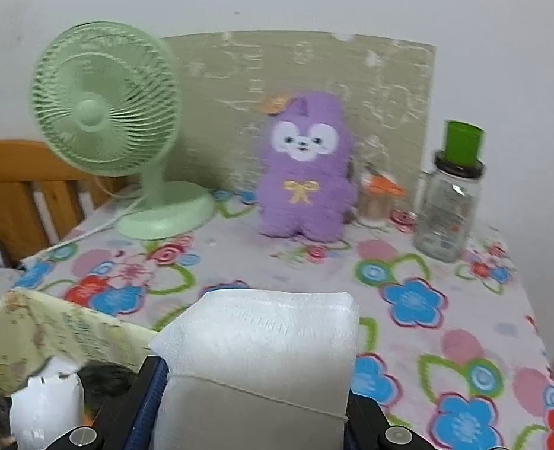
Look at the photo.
Check whether the distance from the camera to the purple plush toy near <305, 169> is below 90 centimeters.
Answer:
Yes.
Estimate the real-world distance between the spot at <400, 61> and the wooden headboard near <5, 187>. In cm, please. Digits only.
Answer:
92.8
How far does the purple plush toy near <305, 169> sit from the green-lidded jar near <449, 198>? In cm, please. Digits only.
Answer:
19.7
What is the Euclidean distance between the green desk fan near <105, 104> and the box near <53, 330>? In cm, please. Digits only.
Answer:
26.0
Is the gap between the camera and the green-lidded jar near <449, 198> smaller than 20 centimeters?
Answer:
No.
Calculate the distance from the plump white soft pack near <260, 401> to the spot at <129, 297>. In cm, please. Digits only.
Answer:
37.3
